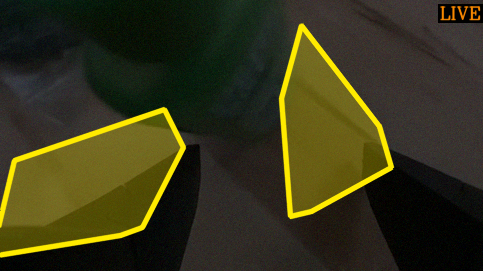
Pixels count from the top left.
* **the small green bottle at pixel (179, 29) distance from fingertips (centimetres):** 7.4
